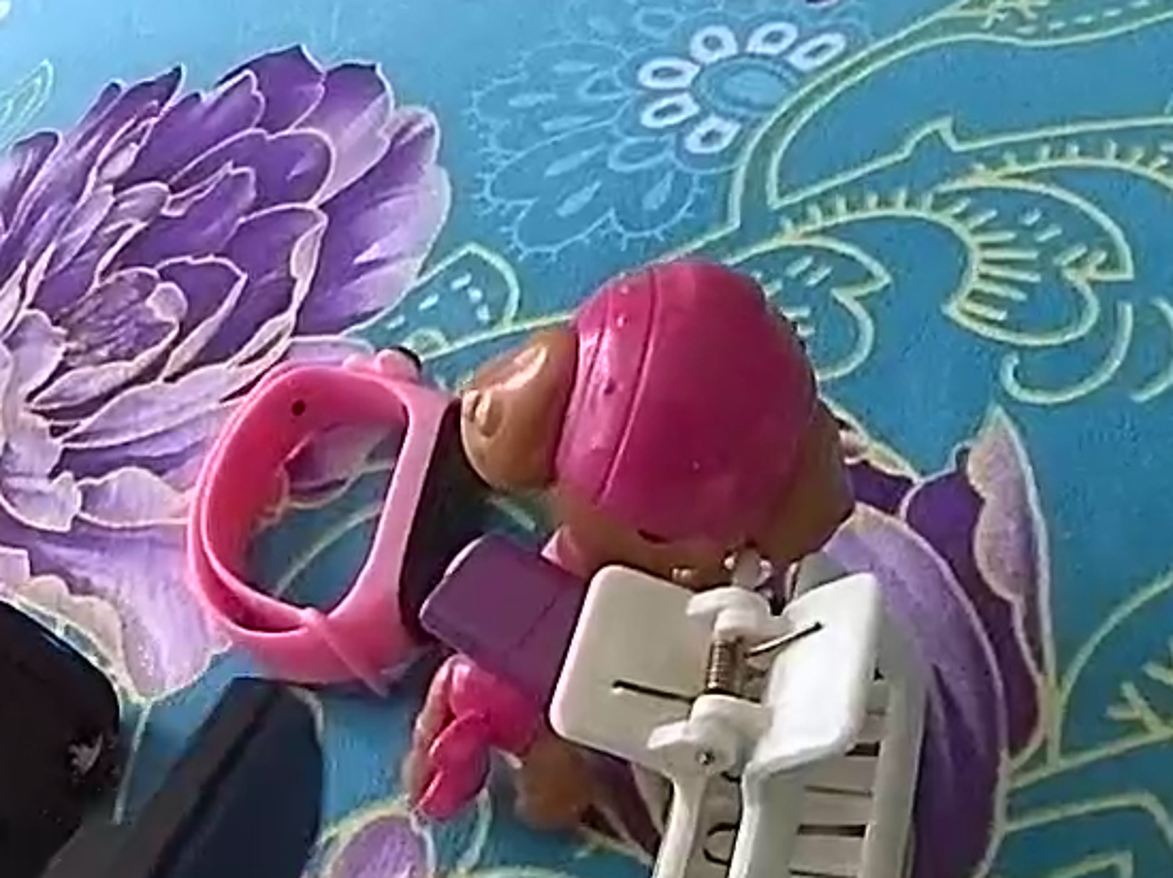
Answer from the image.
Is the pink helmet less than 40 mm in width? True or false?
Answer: True.
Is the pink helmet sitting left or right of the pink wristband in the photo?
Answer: right
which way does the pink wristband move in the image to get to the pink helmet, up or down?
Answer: up
